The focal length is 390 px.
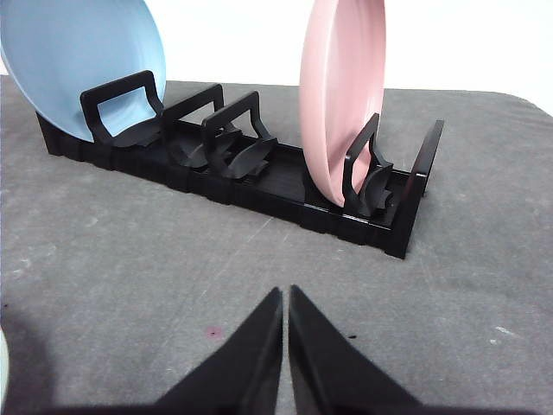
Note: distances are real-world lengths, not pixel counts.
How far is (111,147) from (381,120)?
0.370 metres

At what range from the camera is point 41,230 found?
33.2cm

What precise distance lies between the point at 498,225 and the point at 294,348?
332mm

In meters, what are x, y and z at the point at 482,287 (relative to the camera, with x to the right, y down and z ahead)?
(0.150, 0.061, 0.298)

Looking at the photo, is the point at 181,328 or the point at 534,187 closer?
the point at 181,328

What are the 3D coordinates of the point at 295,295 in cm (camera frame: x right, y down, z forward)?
(0.4, 2.7, 11.9)

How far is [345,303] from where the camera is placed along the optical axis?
0.912 feet

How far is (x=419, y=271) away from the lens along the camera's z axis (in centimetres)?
30.9

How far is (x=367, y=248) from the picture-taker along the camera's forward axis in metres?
0.331

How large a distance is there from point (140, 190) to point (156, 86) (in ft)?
0.574

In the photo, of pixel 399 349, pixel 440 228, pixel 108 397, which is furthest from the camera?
pixel 440 228

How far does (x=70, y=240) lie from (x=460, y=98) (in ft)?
2.099

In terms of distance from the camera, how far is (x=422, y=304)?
280mm

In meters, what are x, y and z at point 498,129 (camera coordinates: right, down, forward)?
(0.309, -0.111, 0.567)

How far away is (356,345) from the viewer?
0.249 meters

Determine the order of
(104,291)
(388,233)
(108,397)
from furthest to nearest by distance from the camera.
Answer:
(388,233) > (104,291) > (108,397)

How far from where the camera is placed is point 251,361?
0.261 ft

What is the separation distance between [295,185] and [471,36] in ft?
1.524

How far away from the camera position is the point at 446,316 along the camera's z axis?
0.893 ft

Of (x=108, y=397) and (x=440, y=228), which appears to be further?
(x=440, y=228)

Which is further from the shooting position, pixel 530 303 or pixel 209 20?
pixel 209 20

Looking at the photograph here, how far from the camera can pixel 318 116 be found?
10.13 inches

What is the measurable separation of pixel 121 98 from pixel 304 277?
314 mm
